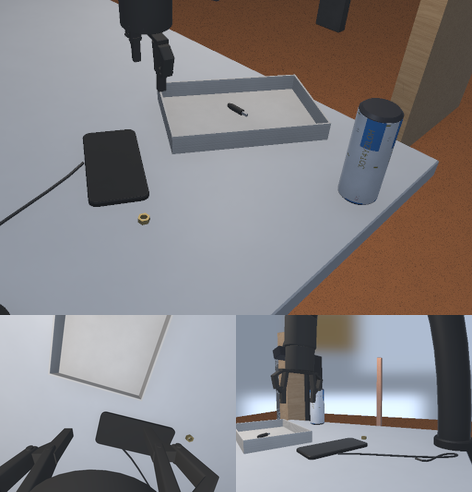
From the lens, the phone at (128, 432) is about 0.230 m away.
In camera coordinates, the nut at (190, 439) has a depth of 0.236 m.
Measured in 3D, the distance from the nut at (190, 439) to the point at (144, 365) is 0.180 m.
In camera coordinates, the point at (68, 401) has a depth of 0.223 m.
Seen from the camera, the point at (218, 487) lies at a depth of 0.275 m.
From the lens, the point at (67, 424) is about 0.239 m away.
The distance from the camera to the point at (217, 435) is 0.233 m.
